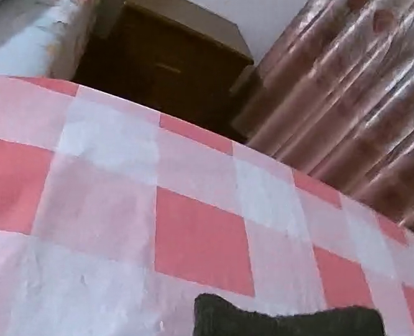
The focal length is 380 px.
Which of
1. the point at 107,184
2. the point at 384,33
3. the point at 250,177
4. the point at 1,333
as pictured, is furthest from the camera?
the point at 384,33

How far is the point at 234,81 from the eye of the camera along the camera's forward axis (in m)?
1.279

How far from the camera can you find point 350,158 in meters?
0.943

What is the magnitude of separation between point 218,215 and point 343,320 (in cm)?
9.0

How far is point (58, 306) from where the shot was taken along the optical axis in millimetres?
125

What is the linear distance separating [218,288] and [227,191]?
0.236 ft

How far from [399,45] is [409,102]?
0.669ft

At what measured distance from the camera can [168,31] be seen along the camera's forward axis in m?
1.144

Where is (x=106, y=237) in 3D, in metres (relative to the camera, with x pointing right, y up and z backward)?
(-0.044, -0.029, -0.161)

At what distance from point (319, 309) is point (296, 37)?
128.0 centimetres

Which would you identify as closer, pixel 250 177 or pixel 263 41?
pixel 250 177

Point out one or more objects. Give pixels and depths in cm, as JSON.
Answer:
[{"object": "brown nightstand", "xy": [177, 47], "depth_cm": 118.4}]

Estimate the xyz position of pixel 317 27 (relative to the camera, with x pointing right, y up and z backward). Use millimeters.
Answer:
(376, 505, -1235)

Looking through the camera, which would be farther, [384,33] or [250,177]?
[384,33]

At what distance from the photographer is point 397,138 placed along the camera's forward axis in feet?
2.715

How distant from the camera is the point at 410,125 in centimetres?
80.6

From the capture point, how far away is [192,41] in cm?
117.4

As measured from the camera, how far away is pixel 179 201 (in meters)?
0.204
